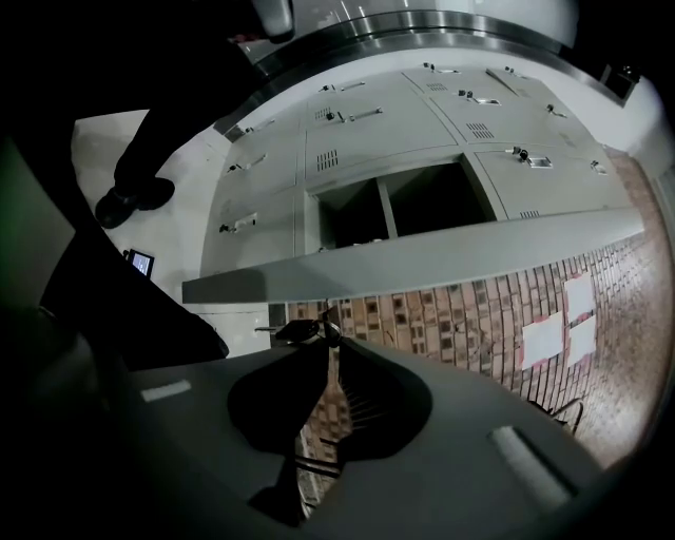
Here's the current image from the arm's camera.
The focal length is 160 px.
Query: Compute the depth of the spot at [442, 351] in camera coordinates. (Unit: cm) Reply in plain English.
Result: In camera coordinates, the spot at [442, 351] has a depth of 68.1cm.
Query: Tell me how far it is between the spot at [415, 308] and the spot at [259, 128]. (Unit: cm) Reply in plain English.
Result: As the crow flies, the spot at [415, 308] to the spot at [259, 128] is 119.6cm.
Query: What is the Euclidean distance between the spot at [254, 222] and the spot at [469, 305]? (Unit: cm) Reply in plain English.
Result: The distance from the spot at [254, 222] to the spot at [469, 305] is 101.1cm.
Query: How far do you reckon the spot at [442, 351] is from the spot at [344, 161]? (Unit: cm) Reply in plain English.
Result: As the crow flies, the spot at [442, 351] to the spot at [344, 161] is 93.7cm.
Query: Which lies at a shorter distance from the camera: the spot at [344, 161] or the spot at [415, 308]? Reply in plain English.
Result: Between the spot at [344, 161] and the spot at [415, 308], the one that comes first in depth is the spot at [344, 161].
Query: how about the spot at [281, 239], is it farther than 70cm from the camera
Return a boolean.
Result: False
